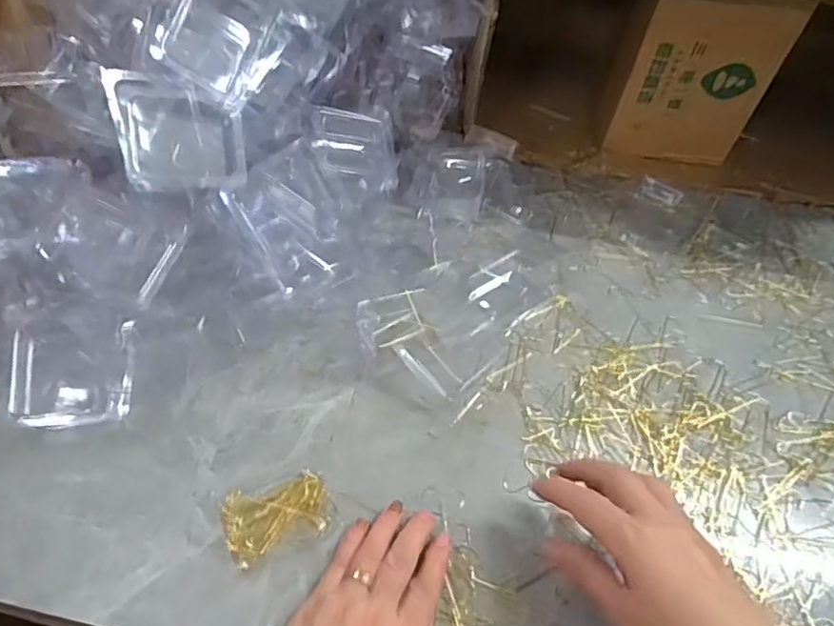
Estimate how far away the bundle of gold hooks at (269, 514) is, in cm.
39.7
